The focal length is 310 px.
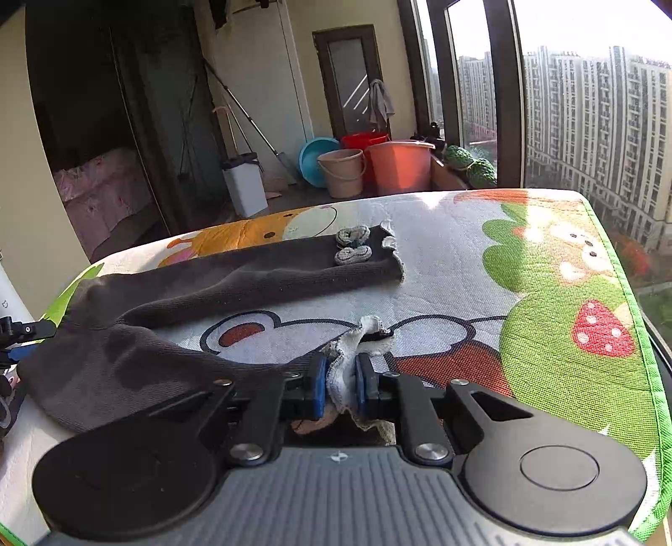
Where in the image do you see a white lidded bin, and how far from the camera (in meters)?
(243, 182), 1.771 meters

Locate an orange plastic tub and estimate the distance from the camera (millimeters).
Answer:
(399, 166), 1564 millimeters

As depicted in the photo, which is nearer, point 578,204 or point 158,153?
point 578,204

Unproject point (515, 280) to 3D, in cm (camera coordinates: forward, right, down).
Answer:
(22.9, 14.4, -0.5)

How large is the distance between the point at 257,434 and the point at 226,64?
241.8cm

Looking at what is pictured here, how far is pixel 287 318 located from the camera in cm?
25.2

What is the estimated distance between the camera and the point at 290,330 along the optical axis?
0.791ft

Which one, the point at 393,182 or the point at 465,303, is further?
the point at 393,182

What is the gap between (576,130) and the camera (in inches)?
23.02

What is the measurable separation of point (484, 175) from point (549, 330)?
1061 millimetres

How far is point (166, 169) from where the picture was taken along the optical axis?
4.482 ft

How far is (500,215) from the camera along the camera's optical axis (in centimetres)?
30.9

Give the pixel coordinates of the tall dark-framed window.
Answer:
(503, 96)

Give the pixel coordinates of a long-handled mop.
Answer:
(247, 117)

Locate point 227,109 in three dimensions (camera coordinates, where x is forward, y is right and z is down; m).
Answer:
(1.877, -0.799, -1.255)

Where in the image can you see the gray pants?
(126, 361)

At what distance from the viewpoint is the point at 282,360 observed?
0.712ft

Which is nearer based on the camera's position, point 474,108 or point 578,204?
point 578,204

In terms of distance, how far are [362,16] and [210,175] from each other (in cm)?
159.8

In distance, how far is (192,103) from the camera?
1805 mm

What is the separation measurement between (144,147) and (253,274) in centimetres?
148.3

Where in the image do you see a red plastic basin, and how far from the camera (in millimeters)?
[363, 138], 1942 millimeters

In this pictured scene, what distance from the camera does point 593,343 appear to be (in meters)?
0.165
